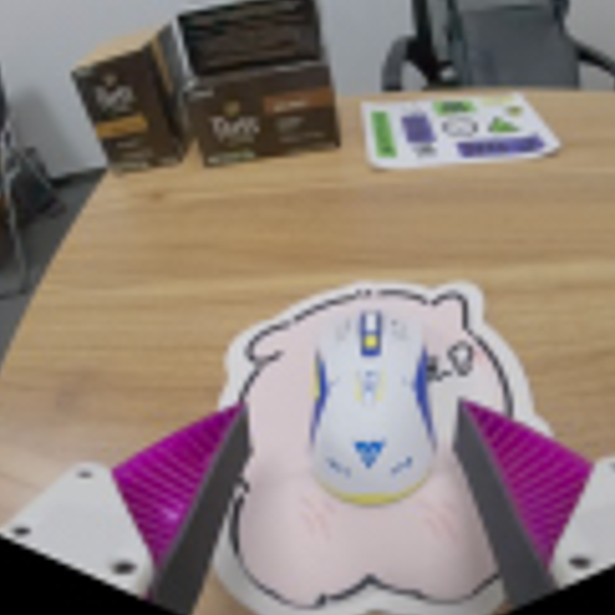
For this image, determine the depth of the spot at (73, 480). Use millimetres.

approx. 98 millimetres

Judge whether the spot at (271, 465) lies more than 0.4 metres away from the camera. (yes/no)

no

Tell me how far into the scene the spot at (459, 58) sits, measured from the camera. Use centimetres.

approx. 91.2 centimetres

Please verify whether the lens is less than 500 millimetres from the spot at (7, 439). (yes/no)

yes

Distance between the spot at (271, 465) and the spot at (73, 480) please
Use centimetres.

approx. 16.2 centimetres

